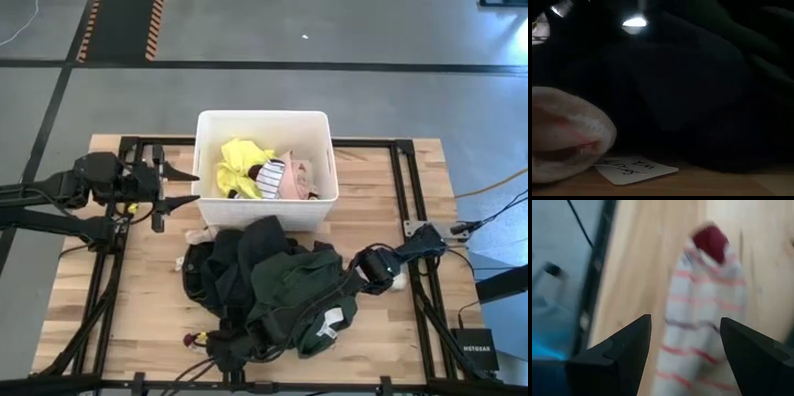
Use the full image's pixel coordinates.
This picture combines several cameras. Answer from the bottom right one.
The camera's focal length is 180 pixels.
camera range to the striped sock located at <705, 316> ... 147mm
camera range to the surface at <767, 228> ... 169mm
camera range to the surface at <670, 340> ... 145mm
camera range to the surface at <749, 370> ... 73mm
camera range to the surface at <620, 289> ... 165mm
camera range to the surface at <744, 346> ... 77mm
